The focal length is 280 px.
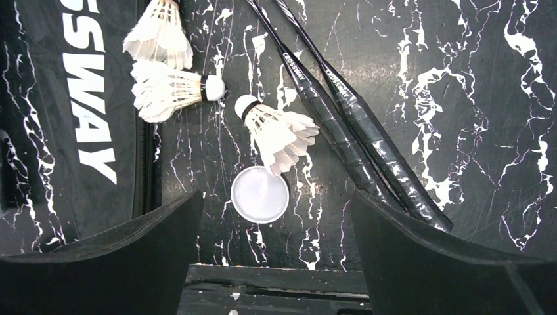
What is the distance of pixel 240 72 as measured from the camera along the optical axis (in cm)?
30.5

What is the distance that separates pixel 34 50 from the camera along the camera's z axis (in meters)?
0.342

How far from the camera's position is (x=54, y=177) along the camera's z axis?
370 mm

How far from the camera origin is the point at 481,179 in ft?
0.917

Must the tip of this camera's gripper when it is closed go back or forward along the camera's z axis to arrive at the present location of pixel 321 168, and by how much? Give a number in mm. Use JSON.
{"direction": "forward", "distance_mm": 157}

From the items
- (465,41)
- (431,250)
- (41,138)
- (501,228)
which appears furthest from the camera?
(41,138)

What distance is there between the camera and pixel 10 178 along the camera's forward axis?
0.383 m

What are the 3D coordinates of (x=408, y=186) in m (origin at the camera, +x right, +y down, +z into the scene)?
(0.124, 0.025, 0.270)

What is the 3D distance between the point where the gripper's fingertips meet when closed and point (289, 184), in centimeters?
16.7

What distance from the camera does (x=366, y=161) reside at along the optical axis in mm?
274

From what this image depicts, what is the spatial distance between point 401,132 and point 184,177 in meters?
0.247

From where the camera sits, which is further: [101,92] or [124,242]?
[101,92]

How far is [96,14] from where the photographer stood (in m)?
0.319

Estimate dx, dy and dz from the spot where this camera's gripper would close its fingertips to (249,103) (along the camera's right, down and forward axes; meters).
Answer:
(-0.028, -0.077, 0.133)

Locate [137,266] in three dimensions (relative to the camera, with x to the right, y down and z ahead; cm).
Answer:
(-4.2, 3.1, 8.3)

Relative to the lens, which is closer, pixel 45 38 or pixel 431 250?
pixel 431 250

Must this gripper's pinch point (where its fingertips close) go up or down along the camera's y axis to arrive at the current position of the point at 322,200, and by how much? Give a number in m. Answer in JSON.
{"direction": "down", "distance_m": 0.024}

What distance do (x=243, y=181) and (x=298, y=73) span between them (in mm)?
133

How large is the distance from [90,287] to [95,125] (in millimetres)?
334

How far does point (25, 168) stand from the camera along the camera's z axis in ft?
1.232

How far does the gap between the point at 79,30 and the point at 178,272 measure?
34.4cm

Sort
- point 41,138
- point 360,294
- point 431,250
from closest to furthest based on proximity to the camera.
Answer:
point 431,250 → point 360,294 → point 41,138

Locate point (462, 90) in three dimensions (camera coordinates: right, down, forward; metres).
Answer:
(0.177, -0.067, 0.270)

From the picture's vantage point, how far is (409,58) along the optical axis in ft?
0.898

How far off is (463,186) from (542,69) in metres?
0.126

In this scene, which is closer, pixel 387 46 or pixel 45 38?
pixel 387 46

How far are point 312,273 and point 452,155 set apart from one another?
0.197 metres
